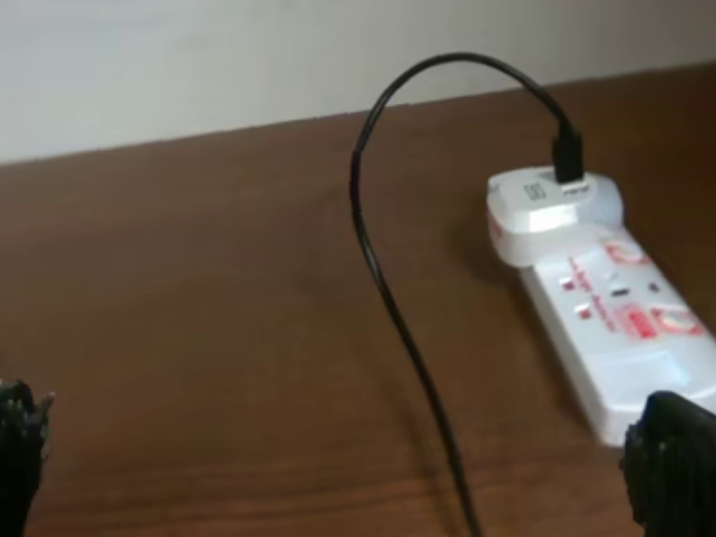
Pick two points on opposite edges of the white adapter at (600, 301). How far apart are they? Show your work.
Real span ≈ 6.9 cm
Opposite edges: (546, 330), (658, 270)
Apparent span = √((658 − 546)² + (330 − 270)²) = 127 px
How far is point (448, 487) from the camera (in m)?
0.266
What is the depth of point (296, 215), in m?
0.471
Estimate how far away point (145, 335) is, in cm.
37.7
